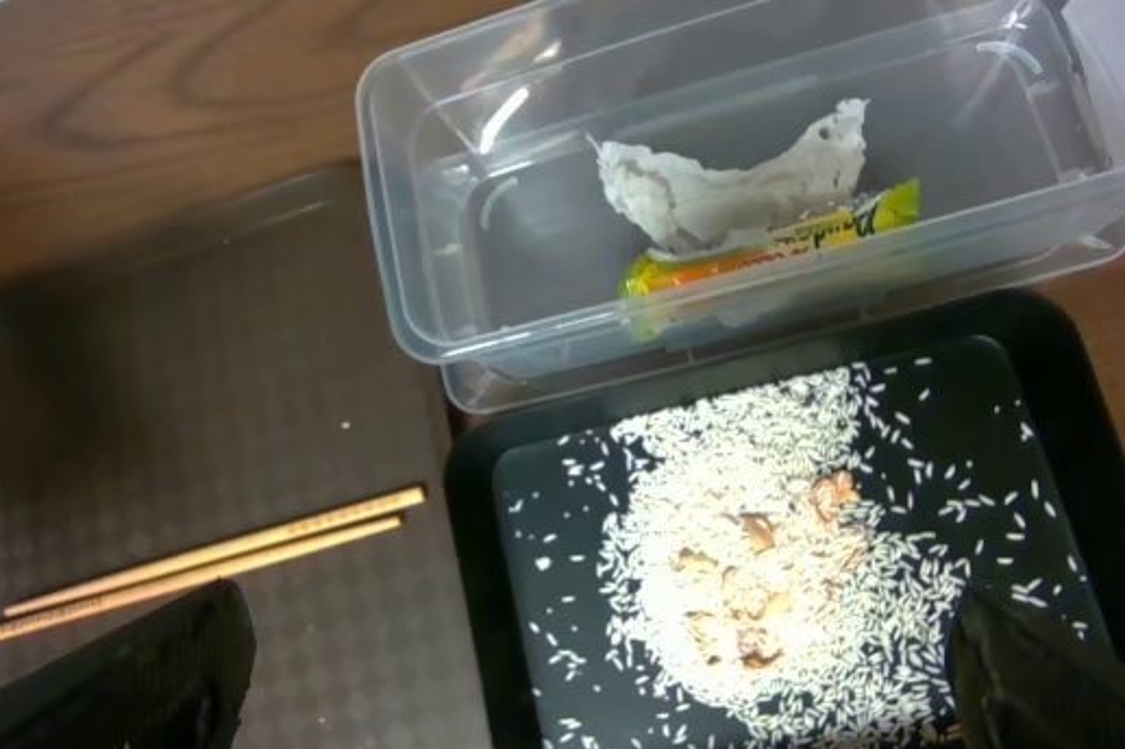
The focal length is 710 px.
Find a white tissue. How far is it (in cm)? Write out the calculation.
Location: (690, 203)
Endpoints: (611, 204), (864, 160)
Apparent size = sqrt((864 - 611)^2 + (204 - 160)^2) = 257 px
True size ≈ 11.8 cm
Depth = focal length * true size / apparent size = 710 * 11.8 / 257 = 32.6 cm
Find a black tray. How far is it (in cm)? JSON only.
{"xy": [1010, 325], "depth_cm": 31.0}
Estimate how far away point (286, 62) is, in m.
0.413
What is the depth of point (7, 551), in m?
0.383
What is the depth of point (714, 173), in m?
0.337
